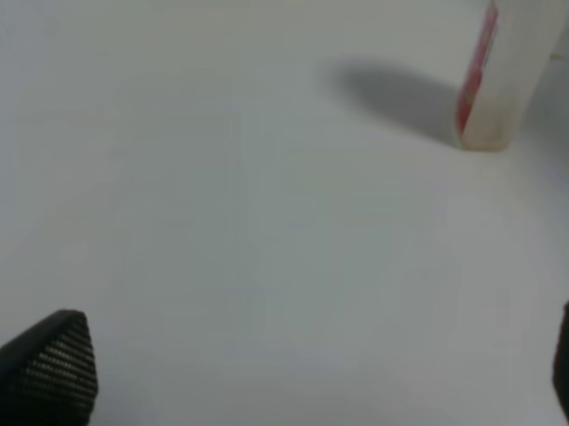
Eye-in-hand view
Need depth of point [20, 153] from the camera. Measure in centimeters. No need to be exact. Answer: About 45 centimeters from the camera.
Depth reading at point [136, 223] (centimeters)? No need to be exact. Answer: I'd say 41 centimeters.
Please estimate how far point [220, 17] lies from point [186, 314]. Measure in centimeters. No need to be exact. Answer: My estimate is 33 centimeters.
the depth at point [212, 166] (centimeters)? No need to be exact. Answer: About 44 centimeters.
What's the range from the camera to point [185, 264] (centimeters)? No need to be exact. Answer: Roughly 39 centimeters.
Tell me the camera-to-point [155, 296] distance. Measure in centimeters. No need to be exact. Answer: Looks like 37 centimeters.
